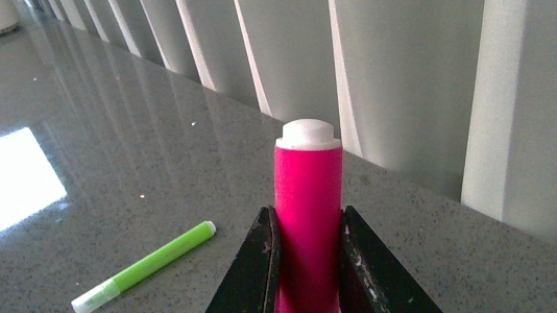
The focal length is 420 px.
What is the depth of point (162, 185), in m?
0.473
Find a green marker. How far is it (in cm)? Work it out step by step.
Position in the image: (109, 289)
Endpoints: (75, 310), (214, 224)
Size in the image = sqrt((214 - 75)^2 + (310 - 224)^2) = 163 px
Actual size ≈ 13.3 cm
Distance = focal length * actual size / size in the image = 420 * 13.3 / 163 = 34.3 cm
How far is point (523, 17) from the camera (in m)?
0.239
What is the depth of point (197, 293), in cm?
33.7
